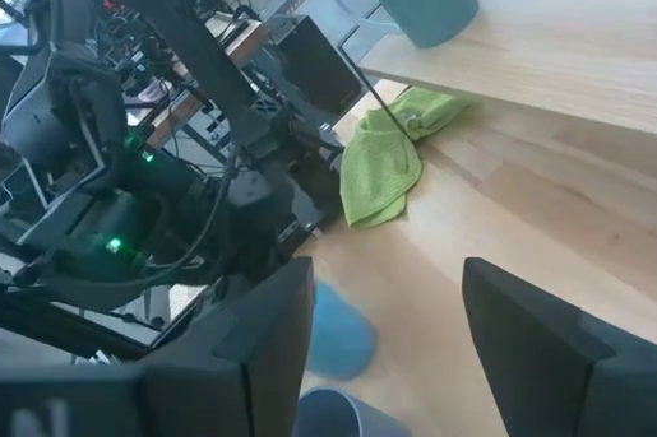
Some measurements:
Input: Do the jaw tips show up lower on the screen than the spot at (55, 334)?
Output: No.
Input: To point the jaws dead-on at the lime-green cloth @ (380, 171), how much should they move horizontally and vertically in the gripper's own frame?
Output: 1.7 centimetres right and 9.2 centimetres down.
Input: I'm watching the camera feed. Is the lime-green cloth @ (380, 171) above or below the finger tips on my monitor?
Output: Above.
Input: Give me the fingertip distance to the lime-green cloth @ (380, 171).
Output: Roughly 43.7 centimetres.
